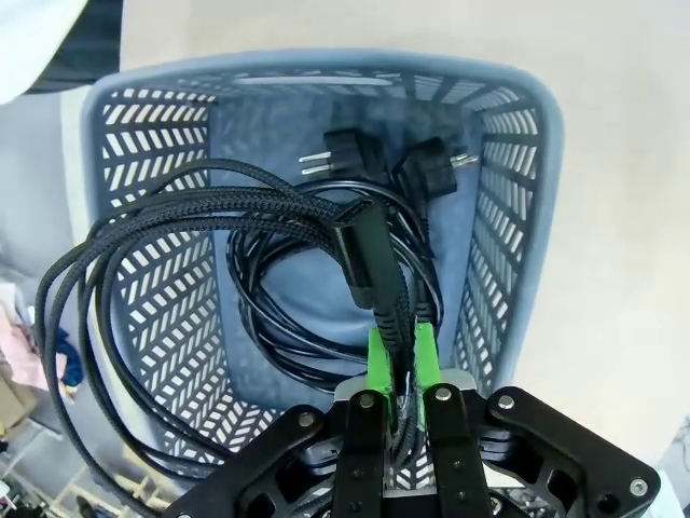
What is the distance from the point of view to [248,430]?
333mm

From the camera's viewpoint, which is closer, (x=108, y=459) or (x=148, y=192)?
(x=148, y=192)

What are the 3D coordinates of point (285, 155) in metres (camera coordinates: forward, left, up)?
(0.271, 0.044, 0.078)

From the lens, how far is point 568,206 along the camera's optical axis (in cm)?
25.0

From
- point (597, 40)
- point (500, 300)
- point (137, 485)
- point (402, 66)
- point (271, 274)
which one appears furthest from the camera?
point (137, 485)

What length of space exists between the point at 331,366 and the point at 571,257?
0.690ft

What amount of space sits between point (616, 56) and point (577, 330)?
218 mm

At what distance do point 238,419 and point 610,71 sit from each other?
0.428m

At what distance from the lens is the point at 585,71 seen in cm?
21.3

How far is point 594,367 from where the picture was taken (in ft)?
0.950

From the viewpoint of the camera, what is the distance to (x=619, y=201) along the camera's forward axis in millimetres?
240

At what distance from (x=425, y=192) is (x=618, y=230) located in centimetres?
16.1

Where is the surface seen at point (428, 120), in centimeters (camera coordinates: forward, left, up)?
(24.4, -5.5, 9.6)

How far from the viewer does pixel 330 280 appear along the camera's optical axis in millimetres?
301

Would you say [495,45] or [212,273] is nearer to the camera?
[495,45]

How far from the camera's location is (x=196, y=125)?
0.845ft

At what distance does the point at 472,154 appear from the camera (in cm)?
24.6

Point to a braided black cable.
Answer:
(161, 210)
